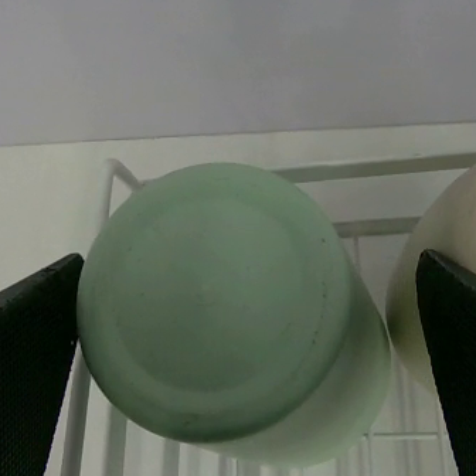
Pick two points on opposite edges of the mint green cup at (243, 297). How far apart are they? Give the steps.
Physical size ≈ 5.7 cm
Edges: (202, 446), (278, 177)
Size in pixels = √((278 − 202)² + (446 − 177)²) = 280 px
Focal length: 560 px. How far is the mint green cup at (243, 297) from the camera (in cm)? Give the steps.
Distance from the camera = focal length × physical size ÷ size in pixels = 560 × 5.7 ÷ 280 = 11.4 cm
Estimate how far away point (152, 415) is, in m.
0.11
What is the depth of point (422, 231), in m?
0.16
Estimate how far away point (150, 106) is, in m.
0.31
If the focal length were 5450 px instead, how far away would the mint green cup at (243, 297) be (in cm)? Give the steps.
Distance from the camera = focal length × physical size ÷ size in pixels = 5450 × 5.7 ÷ 280 = 110.9 cm
